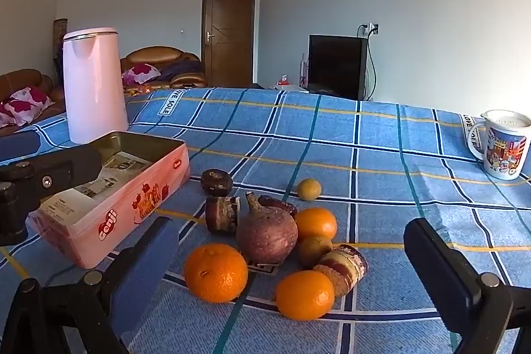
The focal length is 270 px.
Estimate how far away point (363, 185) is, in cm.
33.8
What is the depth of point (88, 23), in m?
3.16
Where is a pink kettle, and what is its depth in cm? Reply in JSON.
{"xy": [92, 67], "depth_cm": 39.2}
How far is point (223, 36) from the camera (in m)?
4.23
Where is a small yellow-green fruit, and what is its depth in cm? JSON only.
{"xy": [313, 246], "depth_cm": 20.6}
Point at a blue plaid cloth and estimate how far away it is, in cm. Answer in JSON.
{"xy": [387, 164], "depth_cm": 39.4}
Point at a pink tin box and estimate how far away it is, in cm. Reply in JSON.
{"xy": [85, 220], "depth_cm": 17.1}
